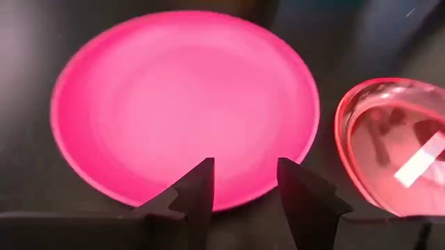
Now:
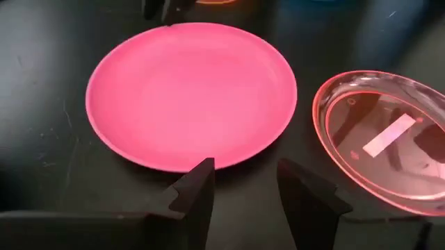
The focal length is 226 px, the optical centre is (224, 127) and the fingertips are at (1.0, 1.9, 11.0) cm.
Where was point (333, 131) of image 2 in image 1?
[358, 151]
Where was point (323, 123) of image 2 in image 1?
[346, 141]
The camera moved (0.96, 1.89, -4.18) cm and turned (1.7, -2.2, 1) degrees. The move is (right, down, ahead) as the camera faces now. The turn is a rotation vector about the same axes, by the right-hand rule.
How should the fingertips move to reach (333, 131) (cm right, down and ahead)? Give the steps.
In image 1: (358, 151)
Lens distortion: small
With the camera's turn undone = (358, 151) rotated by (-1.7, 2.2, -1) degrees = (371, 156)
Parallax in x = 371 - 333 = 38 px
Pixels from centre = 371 - 224 = 147 px
Depth = (focal length * move right - pixels from centre * move ahead) / parallax = (226 * 0.96 - 147 * (-4.18)) / 38 = (216.96 - (-614.46)) / 38 = 831.42 / 38 = 21.9 cm
Right of the camera = (x - centre x) * depth / focal length = (333 - 224) * 21.9 / 226 = 10.6 cm
Down from the camera = (y - centre y) * depth / focal length = (131 - 127) * 21.9 / 226 = 0.4 cm
Offset = (right, down, depth) - fingertips = (10.6, 0.4, 21.9) - (1.0, 1.9, 11.0) = (9.6, -1.5, 10.9) cm
If I closed now, would that point be between the fingertips? no
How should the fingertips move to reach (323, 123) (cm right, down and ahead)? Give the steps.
In image 1: (346, 141)
Lens distortion: small
With the camera's turn undone = (346, 141) rotated by (-1.7, 2.2, -1) degrees = (358, 146)
Parallax in x = 358 - 323 = 35 px
Pixels from centre = 358 - 224 = 134 px
Depth = (focal length * move right - pixels from centre * move ahead) / parallax = (226 * 0.96 - 134 * (-4.18)) / 35 = (216.96 - (-560.12)) / 35 = 777.08 / 35 = 22.2 cm
Right of the camera = (x - centre x) * depth / focal length = (323 - 224) * 22.2 / 226 = 9.7 cm
Down from the camera = (y - centre y) * depth / focal length = (123 - 127) * 22.2 / 226 = -0.4 cm
Offset = (right, down, depth) - fingertips = (9.7, -0.4, 22.2) - (1.0, 1.9, 11.0) = (8.7, -2.3, 11.2) cm
If I closed now, would that point be between the fingertips? no
